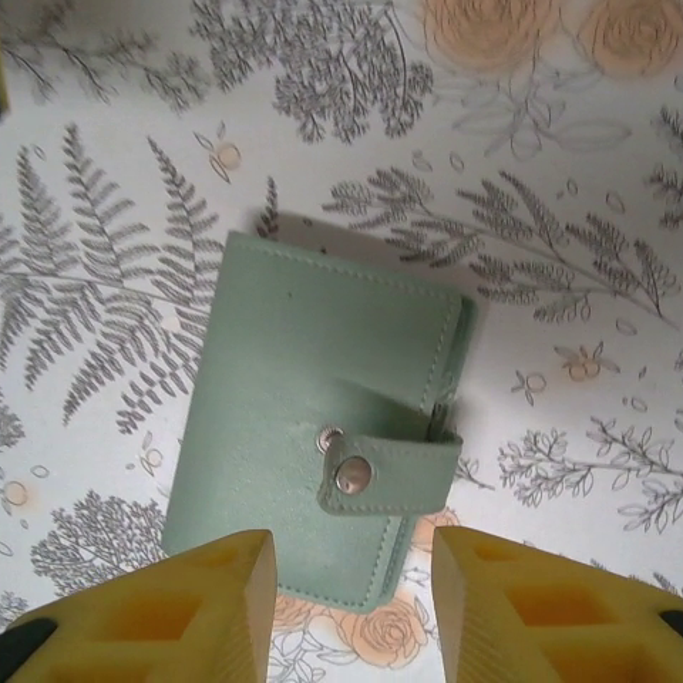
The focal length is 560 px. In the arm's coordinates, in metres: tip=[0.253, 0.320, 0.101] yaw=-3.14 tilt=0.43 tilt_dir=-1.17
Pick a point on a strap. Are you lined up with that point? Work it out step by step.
Strap: pixel (407, 475)
Where the gripper would land: (385, 469)
Offset right in the picture ≈ 0.005 m
Offset up in the picture ≈ -0.003 m
Picture right, in the arm's axes = (cos(yaw), sin(yaw)) = (cos(-3.14), sin(-3.14)) = (-1.000, -0.002)
Picture up, in the arm's axes = (-sin(yaw), cos(yaw)) = (0.002, -1.000)
Move = offset right · picture right + offset up · picture up = 0.005 · (-1.000, -0.002) + (-0.003) · (0.002, -1.000) = (-0.005, 0.003) m
Goal = tip + move = (0.253, 0.320) + (-0.005, 0.003) = (0.248, 0.323) m
Length of the move = √((-0.005)² + 0.003²) = 0.006 m
Lined up (within 0.02 m)? 0.006 < 0.02, so yes
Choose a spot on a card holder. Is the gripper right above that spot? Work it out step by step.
Card holder: pixel (309, 355)
Where the gripper would land: (385, 469)
Offset right in the picture ≈ -0.024 m
Offset up in the picture ≈ 0.028 m
Picture right, in the arm's axes = (cos(yaw), sin(yaw)) = (cos(-3.14), sin(-3.14)) = (-1.000, -0.002)
Picture up, in the arm's axes = (-sin(yaw), cos(yaw)) = (0.002, -1.000)
Move = offset right · picture right + offset up · picture up = -0.024 · (-1.000, -0.002) + 0.028 · (0.002, -1.000) = (0.024, -0.028) m
Goal = tip + move = (0.253, 0.320) + (0.024, -0.028) = (0.277, 0.292) m
Length of the move = √(0.024² + (-0.028)²) = 0.037 m
Lined up (within 0.02 m)? 0.037 ≥ 0.02, so no
